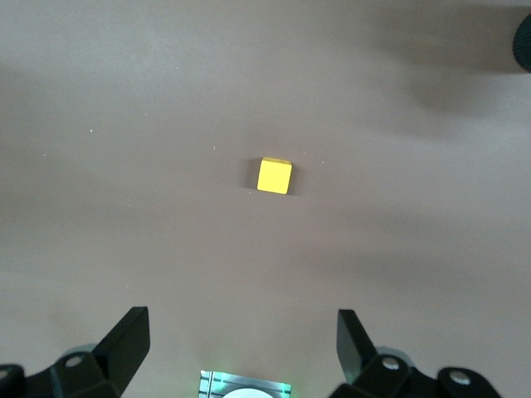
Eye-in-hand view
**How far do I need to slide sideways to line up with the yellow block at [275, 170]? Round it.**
0.03 meters to the right.

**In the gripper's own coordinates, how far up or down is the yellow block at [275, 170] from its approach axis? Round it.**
0.07 meters up.

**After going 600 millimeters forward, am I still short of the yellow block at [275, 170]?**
Nope.

